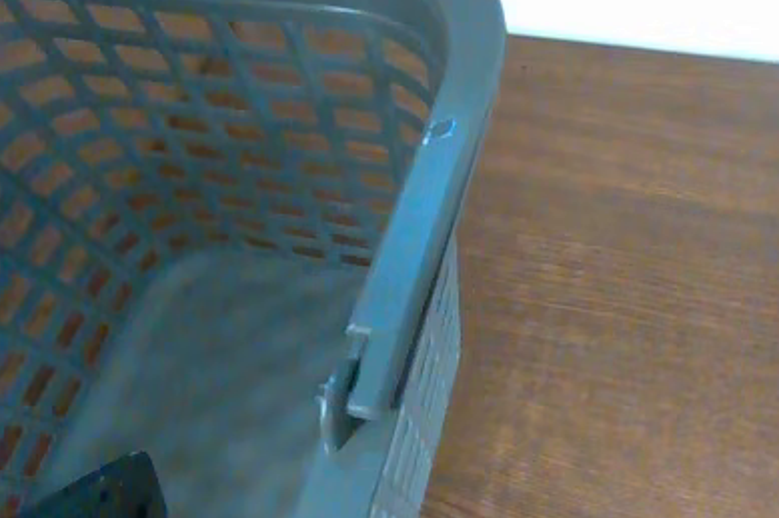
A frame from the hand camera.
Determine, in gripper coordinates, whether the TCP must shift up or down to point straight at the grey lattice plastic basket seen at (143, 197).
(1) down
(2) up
1
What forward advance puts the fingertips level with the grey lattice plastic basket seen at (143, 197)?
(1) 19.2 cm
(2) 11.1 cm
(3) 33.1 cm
3
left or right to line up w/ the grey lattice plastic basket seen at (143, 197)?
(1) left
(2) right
1
